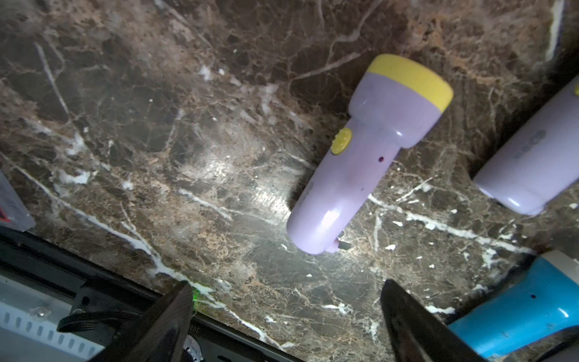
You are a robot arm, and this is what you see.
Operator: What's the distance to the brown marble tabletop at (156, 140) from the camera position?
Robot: Roughly 14.9 cm
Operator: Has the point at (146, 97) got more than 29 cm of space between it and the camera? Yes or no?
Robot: No
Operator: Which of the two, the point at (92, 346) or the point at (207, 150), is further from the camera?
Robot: The point at (92, 346)
